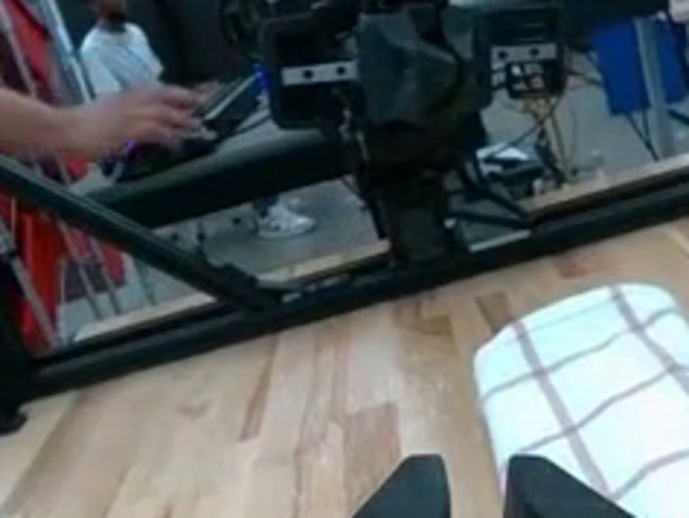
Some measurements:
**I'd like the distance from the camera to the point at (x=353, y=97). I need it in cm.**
~60.9 centimetres

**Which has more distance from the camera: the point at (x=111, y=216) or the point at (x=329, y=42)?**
the point at (x=111, y=216)

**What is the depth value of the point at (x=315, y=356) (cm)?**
~69.8 centimetres

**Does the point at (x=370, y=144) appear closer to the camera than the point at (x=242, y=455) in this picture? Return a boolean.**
false

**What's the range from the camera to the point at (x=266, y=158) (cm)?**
~109.0 centimetres

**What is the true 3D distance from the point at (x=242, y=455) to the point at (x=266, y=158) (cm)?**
~56.3 centimetres

